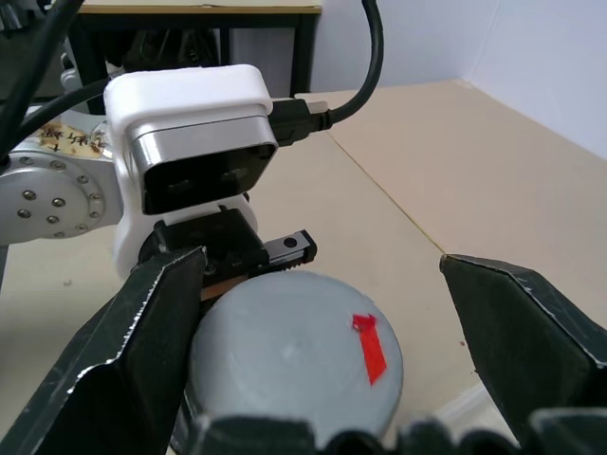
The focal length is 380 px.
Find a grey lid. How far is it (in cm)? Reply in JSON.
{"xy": [277, 351], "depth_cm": 8.0}
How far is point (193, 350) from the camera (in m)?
0.084
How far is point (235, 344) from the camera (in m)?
0.081
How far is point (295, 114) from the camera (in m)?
0.149
